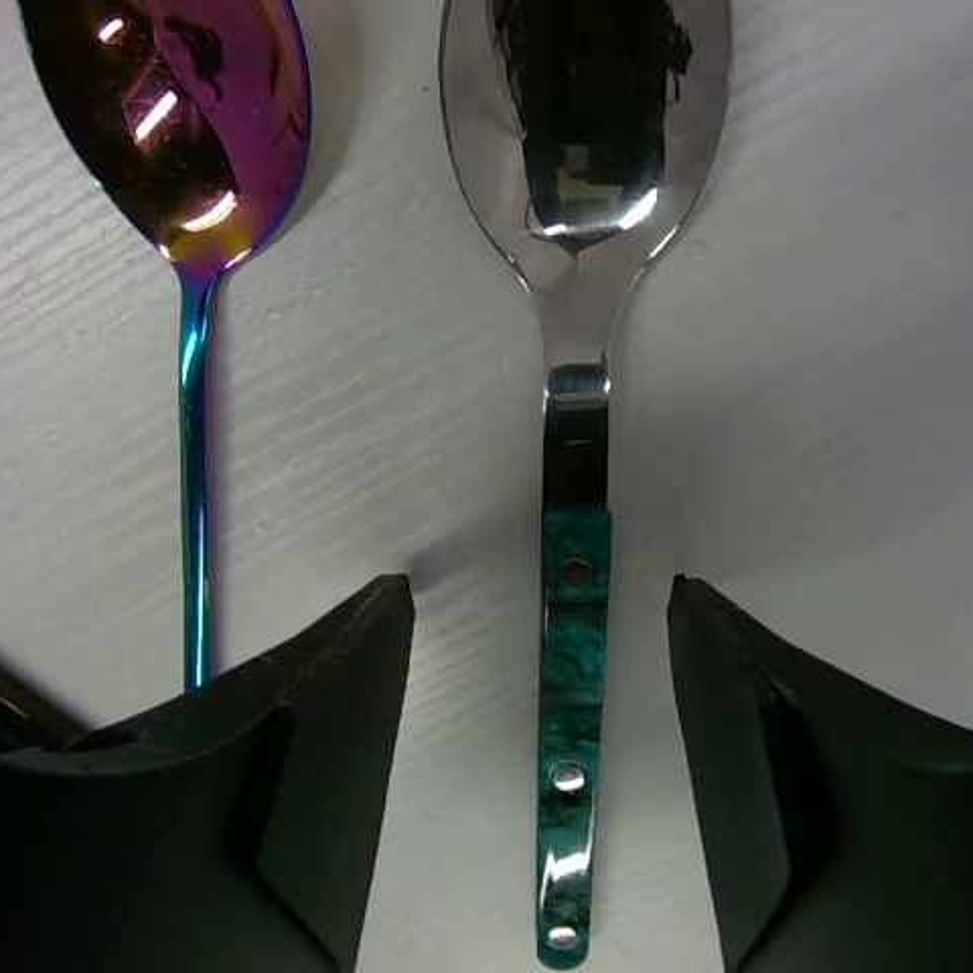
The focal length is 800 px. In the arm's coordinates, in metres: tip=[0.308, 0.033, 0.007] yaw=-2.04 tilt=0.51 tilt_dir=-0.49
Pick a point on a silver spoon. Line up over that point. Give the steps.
Silver spoon: at (584, 124)
Going straight down, the gripper lands at: (536, 594)
Error right in the picture ≈ 0.008 m
Error up in the picture ≈ 0.079 m
Picture right, in the arm's axes = (cos(yaw), sin(yaw)) = (cos(-2.04), sin(-2.04)) = (-0.452, -0.892)
Picture up, in the arm's axes = (-sin(yaw), cos(yaw)) = (0.892, -0.452)
Move = error right · picture right + error up · picture up = 0.008 · (-0.452, -0.892) + 0.079 · (0.892, -0.452) = (0.067, -0.043) m
New position = tip + move = (0.308, 0.033) + (0.067, -0.043) = (0.375, -0.010) m
Length of the move = √(0.067² + (-0.043)²) = 0.080 m
Lined up already (within 0.02 m)? 0.080 ≥ 0.02, so no
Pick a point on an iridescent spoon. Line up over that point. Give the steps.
Iridescent spoon: at (177, 124)
Going straight down, the gripper lands at: (536, 594)
Error right in the picture ≈ -0.047 m
Error up in the picture ≈ 0.079 m
Picture right, in the arm's axes = (cos(yaw), sin(yaw)) = (cos(-2.04), sin(-2.04)) = (-0.452, -0.892)
Picture up, in the arm's axes = (-sin(yaw), cos(yaw)) = (0.892, -0.452)
Move = error right · picture right + error up · picture up = -0.047 · (-0.452, -0.892) + 0.079 · (0.892, -0.452) = (0.092, 0.006) m
New position = tip + move = (0.308, 0.033) + (0.092, 0.006) = (0.400, 0.039) m
Length of the move = √(0.092² + 0.006²) = 0.092 m
Lined up already (within 0.02 m)? 0.092 ≥ 0.02, so no
